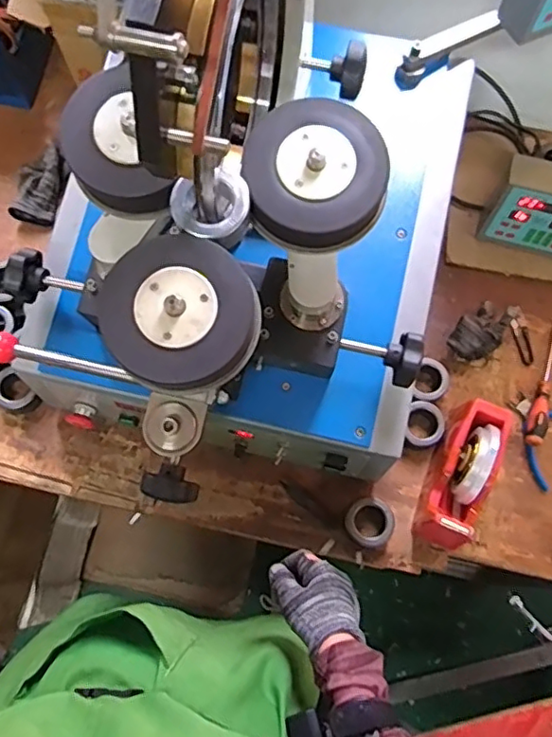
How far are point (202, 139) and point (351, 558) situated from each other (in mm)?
611

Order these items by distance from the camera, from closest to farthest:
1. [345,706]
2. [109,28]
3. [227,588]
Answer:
[109,28] → [345,706] → [227,588]

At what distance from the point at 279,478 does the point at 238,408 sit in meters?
0.19

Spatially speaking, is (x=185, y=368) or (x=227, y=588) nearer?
(x=185, y=368)

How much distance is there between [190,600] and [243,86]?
117.3cm

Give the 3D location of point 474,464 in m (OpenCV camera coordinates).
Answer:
(0.262, 0.127, 0.776)

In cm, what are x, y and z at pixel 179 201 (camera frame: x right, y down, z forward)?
(-8.6, -15.0, 52.7)

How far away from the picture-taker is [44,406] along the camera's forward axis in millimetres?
900

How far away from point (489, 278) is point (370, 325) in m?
0.36

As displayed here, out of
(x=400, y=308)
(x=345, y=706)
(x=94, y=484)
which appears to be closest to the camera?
(x=345, y=706)

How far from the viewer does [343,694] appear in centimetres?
50.2

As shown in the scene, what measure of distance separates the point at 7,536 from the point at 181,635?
53.1 centimetres

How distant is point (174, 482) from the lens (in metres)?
0.63

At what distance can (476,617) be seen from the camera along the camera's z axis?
1406 mm

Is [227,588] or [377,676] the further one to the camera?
[227,588]

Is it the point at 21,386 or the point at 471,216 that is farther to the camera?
the point at 471,216

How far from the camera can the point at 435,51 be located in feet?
2.54

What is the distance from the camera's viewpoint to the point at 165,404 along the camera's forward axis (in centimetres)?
59.9

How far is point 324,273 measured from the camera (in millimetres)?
612

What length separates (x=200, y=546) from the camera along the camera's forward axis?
1.43 m

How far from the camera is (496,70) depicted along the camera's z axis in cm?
92.8

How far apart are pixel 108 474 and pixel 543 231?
0.77m

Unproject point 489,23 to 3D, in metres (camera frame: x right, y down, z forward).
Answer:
(0.283, -0.456, 0.779)
